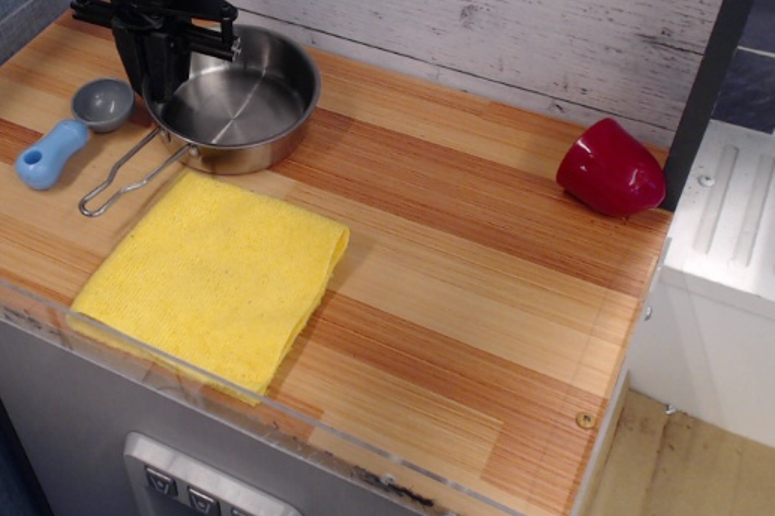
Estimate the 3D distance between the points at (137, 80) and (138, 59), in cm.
1.3
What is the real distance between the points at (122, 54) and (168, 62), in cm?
3.1
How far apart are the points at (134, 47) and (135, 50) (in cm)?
0.3
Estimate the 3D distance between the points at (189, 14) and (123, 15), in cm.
4.5
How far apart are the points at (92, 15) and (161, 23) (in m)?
0.05
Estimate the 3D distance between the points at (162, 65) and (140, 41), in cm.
2.2
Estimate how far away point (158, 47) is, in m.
0.49
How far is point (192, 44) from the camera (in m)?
0.49
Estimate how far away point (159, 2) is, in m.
0.48
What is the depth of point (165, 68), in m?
0.50
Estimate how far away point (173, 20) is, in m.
0.49
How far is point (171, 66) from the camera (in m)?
0.50
